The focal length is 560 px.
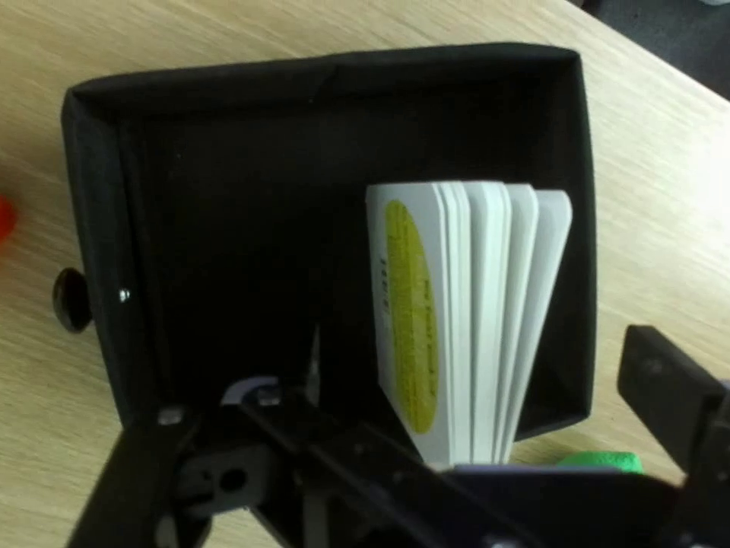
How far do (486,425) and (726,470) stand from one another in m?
0.072

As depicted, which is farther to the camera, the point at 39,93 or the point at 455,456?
the point at 39,93

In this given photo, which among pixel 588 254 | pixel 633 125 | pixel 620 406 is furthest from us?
pixel 620 406

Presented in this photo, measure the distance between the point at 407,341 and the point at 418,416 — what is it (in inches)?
0.98

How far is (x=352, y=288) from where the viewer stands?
10.00 inches

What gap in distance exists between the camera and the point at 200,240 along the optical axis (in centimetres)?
24.0

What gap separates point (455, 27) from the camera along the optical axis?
24.2cm

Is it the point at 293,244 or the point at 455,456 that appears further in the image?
the point at 293,244

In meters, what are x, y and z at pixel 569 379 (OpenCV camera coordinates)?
(0.079, 0.041, 0.216)

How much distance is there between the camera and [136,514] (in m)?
0.083

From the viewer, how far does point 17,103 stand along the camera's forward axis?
0.726ft

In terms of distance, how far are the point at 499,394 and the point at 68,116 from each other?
0.486 ft

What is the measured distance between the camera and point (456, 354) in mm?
150

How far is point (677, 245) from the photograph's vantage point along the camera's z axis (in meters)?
0.280

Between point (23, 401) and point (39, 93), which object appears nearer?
point (39, 93)

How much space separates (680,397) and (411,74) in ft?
0.443

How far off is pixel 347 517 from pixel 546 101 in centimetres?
16.8

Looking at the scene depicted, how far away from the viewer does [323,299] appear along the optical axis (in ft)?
0.830

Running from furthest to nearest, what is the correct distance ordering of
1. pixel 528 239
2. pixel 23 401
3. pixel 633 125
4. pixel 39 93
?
pixel 633 125 > pixel 23 401 > pixel 39 93 > pixel 528 239

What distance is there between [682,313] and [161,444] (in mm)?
275

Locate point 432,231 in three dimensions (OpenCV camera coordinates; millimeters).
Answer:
(18, -11, 150)

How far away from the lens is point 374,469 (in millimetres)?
87

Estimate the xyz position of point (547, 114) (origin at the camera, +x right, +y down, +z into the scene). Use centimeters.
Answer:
(6.8, -5.9, 20.7)
